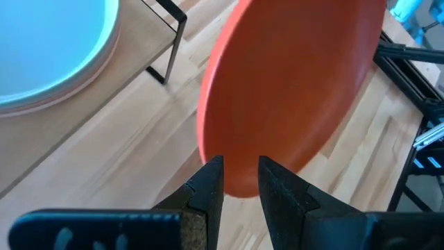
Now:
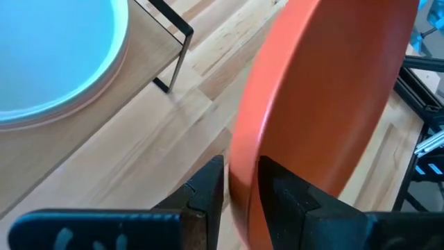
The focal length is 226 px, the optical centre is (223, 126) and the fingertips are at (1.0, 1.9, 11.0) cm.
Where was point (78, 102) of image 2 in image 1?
[68, 88]
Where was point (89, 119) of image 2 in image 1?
[80, 107]
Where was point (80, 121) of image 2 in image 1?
[70, 109]
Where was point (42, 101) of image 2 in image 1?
[34, 86]
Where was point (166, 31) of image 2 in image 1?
[162, 21]
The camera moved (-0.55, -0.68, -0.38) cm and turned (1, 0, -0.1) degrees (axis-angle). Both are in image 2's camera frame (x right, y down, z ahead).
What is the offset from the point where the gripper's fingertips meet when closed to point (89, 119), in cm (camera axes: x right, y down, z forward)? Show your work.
Match in image 1: (80, 107)
Lens distortion: small
Corrected for the turn = (80, 107) rotated by (-1, 0, 0.1) degrees = (80, 111)
Disparity in x = 80 − 89 = -9 px, too small to triangulate
Depth ≈ 19.7 cm
Right of the camera ≈ -11.9 cm
Down from the camera ≈ -0.6 cm
Offset = (right, down, depth) − fingertips = (-11.9, -0.6, 19.7) − (1.0, 1.9, 11.0) = (-12.9, -2.5, 8.7) cm
Between the fingers? no
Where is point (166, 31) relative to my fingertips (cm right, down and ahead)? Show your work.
Match in image 1: (162, 21)
Lens distortion: small
Corrected for the turn = (162, 21) rotated by (-1, 0, 0.1) degrees = (163, 26)
Disparity in y = 26 − 31 = -5 px, too small to triangulate
Depth ≈ 23.9 cm
Right of the camera ≈ -6.1 cm
Down from the camera ≈ -10.2 cm
Offset = (right, down, depth) − fingertips = (-6.1, -10.2, 23.9) − (1.0, 1.9, 11.0) = (-7.1, -12.1, 12.9) cm
Between the fingers? no
